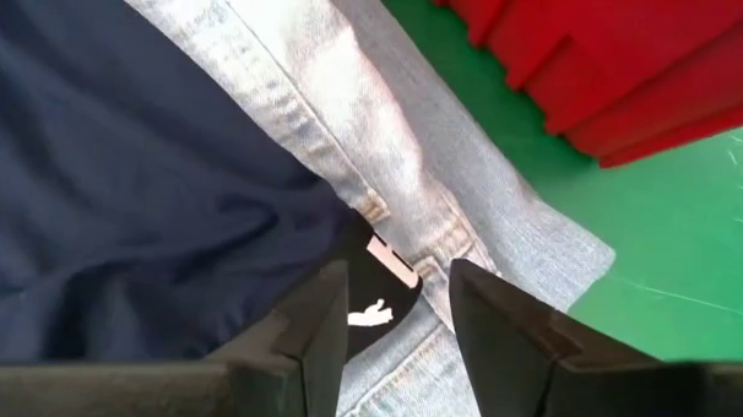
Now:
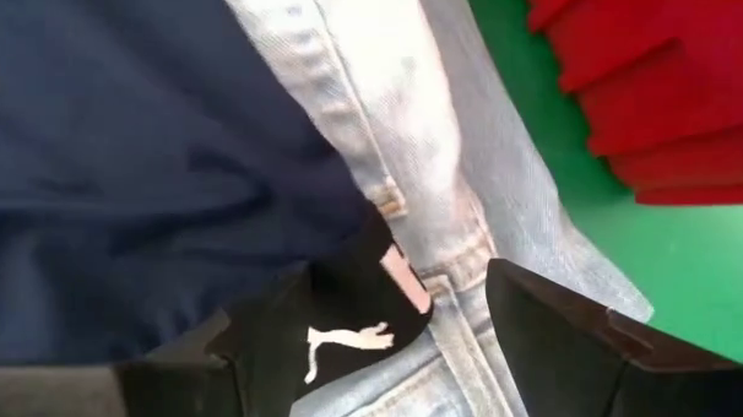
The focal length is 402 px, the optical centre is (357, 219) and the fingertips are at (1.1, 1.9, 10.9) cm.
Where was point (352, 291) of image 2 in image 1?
[354, 281]
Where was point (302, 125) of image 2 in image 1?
[292, 164]
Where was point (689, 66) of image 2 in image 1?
[587, 52]
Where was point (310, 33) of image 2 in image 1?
[287, 97]
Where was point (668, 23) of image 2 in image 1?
[561, 21]
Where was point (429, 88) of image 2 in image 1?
[385, 116]
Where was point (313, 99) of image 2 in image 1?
[298, 144]
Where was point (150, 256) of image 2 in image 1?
[202, 285]
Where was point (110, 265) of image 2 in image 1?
[174, 292]
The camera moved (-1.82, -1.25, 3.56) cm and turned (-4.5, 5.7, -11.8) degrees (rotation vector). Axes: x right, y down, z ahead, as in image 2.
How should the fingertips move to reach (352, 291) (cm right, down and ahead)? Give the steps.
In image 1: (354, 281)
Lens distortion: small
Without the rotation = (354, 281) rotated by (4.5, -5.7, 11.8) degrees = (305, 243)
Disparity in y = 243 - 291 = -48 px
Pixels from centre = 243 - 219 = 24 px
Depth = (focal length · move down - pixels from centre · move ahead) / disparity = (402 · (-1.25) - 24 · 3.56) / (-48) = (-502.5 - 85.44) / (-48) = -587.94 / (-48) = 12.2 cm
Right of the camera = (x - centre x) · depth / focal length = (352 - 357) · 12.2 / 402 = -0.2 cm
Down from the camera = (y - centre y) · depth / focal length = (291 - 219) · 12.2 / 402 = 2.2 cm
From the fingertips = (right, down, depth) - fingertips = (-0.2, 2.2, 12.2) - (1.1, 1.9, 10.9) = (-1.3, 0.3, 1.3) cm
Would closing now pinch that exact spot? maybe
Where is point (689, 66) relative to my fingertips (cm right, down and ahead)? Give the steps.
In image 1: (587, 52)
Lens distortion: small
Without the rotation = (587, 52) rotated by (4.5, -5.7, 11.8) degrees = (574, 70)
Disparity in x = 574 - 689 = -115 px
Pixels from centre = 574 - 357 = 217 px
Depth = (focal length · move right - pixels from centre · move ahead) / disparity = (402 · (-1.82) - 217 · 3.56) / (-115) = (-731.64 - 772.52) / (-115) = -1504.16 / (-115) = 13.1 cm
Right of the camera ≈ 11.0 cm
Down from the camera ≈ -5.0 cm
From the fingertips = (right, down, depth) - fingertips = (11.0, -5.0, 13.1) - (1.1, 1.9, 10.9) = (9.9, -6.9, 2.2) cm
Would closing now pinch that exact spot? no
